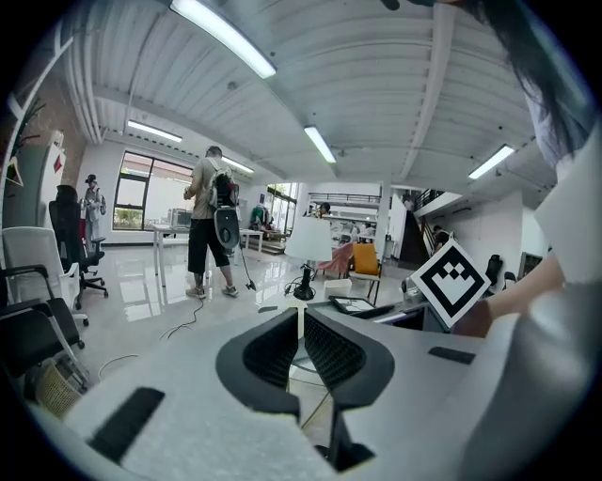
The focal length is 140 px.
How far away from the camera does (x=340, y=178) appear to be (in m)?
4.124

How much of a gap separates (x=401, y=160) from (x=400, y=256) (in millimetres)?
3846

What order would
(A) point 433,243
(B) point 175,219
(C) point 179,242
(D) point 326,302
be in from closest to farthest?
(D) point 326,302, (B) point 175,219, (C) point 179,242, (A) point 433,243

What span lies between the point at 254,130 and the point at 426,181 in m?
4.574

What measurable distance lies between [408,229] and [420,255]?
1.191 m

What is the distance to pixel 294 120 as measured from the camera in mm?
1861

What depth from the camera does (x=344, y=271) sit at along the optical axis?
2399mm

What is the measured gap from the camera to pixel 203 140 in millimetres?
2727

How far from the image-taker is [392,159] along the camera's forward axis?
273.7 cm

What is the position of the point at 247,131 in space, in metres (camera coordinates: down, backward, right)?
(-2.278, -2.467, -1.110)

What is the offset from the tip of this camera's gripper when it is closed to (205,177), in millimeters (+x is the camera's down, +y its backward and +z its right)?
(-688, -1121, -983)

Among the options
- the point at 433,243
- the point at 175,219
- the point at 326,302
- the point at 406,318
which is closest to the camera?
the point at 406,318

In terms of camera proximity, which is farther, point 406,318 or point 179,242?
point 179,242

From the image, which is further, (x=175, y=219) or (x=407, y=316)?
(x=175, y=219)

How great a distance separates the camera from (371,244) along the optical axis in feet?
6.870

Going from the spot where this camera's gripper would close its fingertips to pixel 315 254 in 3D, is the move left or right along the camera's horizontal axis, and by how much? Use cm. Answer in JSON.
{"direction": "right", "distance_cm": 5.0}

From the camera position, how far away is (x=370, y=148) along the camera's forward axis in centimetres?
238.3

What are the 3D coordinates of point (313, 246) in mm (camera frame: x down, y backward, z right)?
(31, -552, 52)

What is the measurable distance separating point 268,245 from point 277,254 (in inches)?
18.21

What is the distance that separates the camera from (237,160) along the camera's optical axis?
3726 mm

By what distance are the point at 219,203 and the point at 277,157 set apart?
9.774ft

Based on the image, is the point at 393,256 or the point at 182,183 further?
the point at 393,256

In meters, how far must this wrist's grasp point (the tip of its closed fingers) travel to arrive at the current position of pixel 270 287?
2.200

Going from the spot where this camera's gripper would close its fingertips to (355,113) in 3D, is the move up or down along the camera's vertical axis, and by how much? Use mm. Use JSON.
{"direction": "up", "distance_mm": 2040}

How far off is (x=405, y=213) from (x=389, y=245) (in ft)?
4.883

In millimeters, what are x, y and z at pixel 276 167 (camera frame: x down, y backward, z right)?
(-2327, -4314, -798)

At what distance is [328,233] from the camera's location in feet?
1.986
